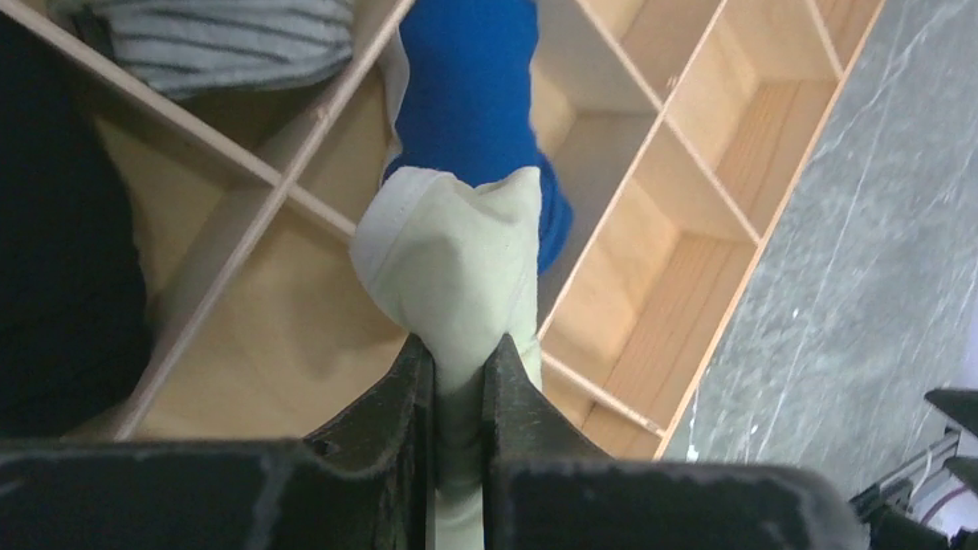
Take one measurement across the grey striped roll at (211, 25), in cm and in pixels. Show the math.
Physical span ≈ 5.8 cm
Endpoints: (105, 25), (351, 25)
Span in the image = 351 - 105 = 246 px
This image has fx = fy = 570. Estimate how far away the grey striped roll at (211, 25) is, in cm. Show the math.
Depth = focal length * physical span / span in the image = 570 * 5.8 / 246 = 13.4 cm
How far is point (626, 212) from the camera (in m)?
0.298
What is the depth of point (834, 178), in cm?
43.5
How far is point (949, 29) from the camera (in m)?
0.507
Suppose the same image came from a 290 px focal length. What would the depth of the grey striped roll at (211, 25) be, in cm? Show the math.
Depth = focal length * physical span / span in the image = 290 * 5.8 / 246 = 6.8 cm
